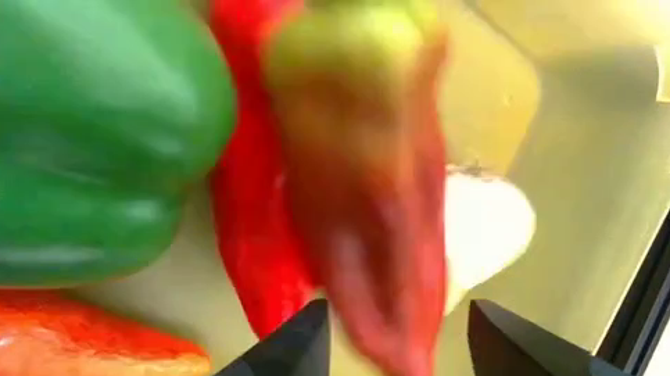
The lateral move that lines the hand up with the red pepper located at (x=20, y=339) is 9.8 cm to the left.
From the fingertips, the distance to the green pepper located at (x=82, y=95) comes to 8.0 cm.
